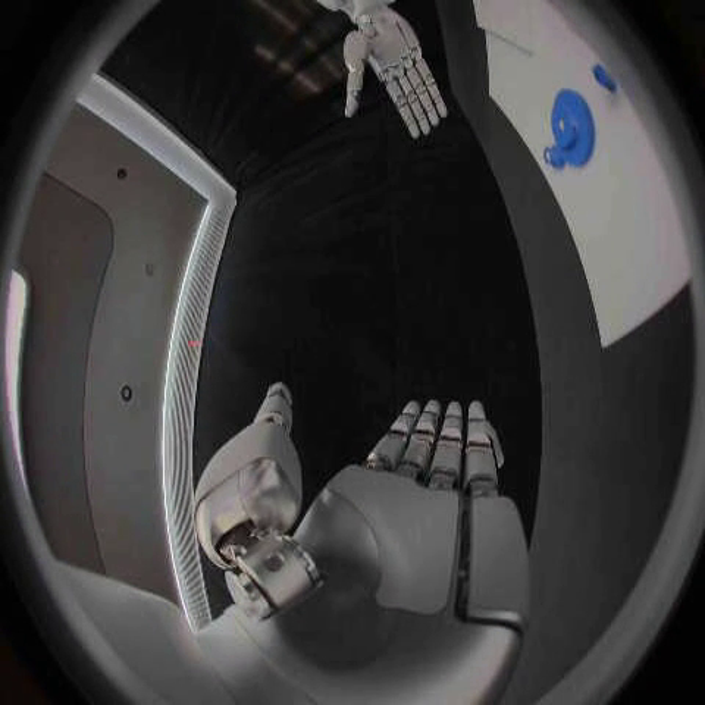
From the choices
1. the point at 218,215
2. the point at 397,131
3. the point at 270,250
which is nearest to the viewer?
the point at 397,131

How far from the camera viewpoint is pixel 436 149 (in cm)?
60.3

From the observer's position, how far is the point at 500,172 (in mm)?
274

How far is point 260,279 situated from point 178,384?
0.91 metres

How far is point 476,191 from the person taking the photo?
514mm

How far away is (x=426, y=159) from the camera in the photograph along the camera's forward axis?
2.038 feet

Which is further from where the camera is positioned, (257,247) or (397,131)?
(257,247)

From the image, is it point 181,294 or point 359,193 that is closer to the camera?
point 359,193

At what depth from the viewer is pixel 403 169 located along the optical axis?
66.8 centimetres

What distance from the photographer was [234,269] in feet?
3.82

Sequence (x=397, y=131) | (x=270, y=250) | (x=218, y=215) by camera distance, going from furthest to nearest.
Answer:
(x=218, y=215) → (x=270, y=250) → (x=397, y=131)

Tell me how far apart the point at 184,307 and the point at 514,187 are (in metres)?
1.77

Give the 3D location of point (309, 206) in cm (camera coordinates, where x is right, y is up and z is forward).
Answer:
(-23.3, 59.3, 89.1)

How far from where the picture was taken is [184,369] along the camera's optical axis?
1132 millimetres

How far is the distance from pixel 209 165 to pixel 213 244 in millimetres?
607

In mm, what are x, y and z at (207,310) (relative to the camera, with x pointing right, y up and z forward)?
(-1130, 263, 1276)

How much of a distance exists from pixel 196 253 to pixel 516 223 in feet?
6.00

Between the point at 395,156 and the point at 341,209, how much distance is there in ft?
1.01

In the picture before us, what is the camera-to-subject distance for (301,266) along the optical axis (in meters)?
0.81

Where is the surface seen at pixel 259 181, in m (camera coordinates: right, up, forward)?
(-0.757, 1.087, 1.250)

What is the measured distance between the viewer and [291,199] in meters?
0.98

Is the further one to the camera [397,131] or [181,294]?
[181,294]

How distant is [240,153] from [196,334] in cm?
115.3
